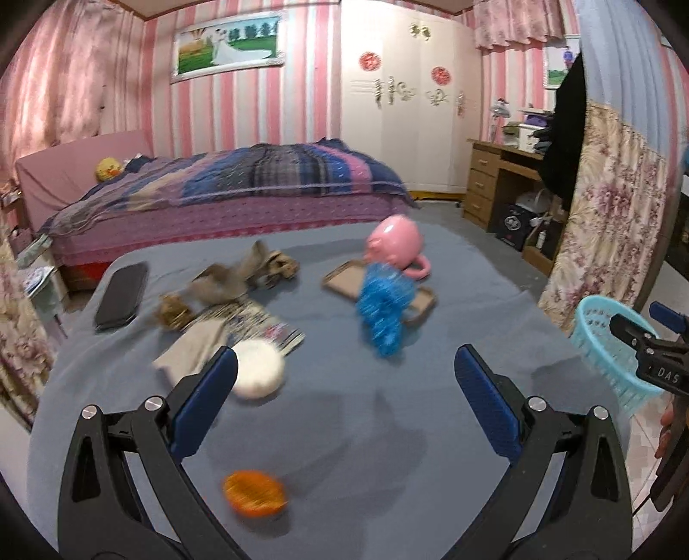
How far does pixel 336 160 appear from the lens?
1.191 metres

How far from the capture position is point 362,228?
50.9 centimetres

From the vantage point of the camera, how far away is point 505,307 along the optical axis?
1.047 feet

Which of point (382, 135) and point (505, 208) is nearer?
point (505, 208)

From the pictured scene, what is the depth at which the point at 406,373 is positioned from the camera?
0.791 ft

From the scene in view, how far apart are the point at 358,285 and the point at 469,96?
2936 mm

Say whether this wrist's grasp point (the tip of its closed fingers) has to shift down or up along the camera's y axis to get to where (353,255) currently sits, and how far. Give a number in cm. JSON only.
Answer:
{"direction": "up", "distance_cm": 6.6}

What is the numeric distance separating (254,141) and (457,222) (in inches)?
89.95

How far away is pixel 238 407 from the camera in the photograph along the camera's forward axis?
20.3 cm

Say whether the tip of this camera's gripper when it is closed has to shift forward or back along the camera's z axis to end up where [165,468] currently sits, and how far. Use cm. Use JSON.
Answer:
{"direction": "back", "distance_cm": 9.2}

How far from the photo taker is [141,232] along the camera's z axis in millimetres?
977

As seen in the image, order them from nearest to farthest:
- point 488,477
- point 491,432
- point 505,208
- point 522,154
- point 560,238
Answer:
1. point 491,432
2. point 488,477
3. point 560,238
4. point 522,154
5. point 505,208

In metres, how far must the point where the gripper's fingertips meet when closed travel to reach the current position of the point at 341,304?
0.207

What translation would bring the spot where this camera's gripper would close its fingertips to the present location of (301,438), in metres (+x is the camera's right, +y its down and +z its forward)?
(-0.034, 0.098, 0.053)

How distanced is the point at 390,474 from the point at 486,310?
24.6 cm

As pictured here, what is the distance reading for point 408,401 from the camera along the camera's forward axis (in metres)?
0.215

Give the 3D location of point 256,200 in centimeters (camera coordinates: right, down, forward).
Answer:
(-36.9, -30.9, 104.4)

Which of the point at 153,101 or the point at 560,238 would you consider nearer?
the point at 560,238

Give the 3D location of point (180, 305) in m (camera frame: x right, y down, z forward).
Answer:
(-0.198, 0.037, 0.276)

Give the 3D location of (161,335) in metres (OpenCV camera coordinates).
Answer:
(-0.226, 0.076, 0.267)

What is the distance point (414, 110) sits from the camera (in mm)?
2183

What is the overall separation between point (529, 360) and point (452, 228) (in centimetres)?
190.7

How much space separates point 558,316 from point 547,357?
73.6 centimetres

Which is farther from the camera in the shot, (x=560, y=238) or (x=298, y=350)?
(x=560, y=238)

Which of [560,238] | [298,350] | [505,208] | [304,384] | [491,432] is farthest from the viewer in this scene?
[505,208]

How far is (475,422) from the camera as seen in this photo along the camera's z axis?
0.190 metres

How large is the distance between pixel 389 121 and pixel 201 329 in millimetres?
2551
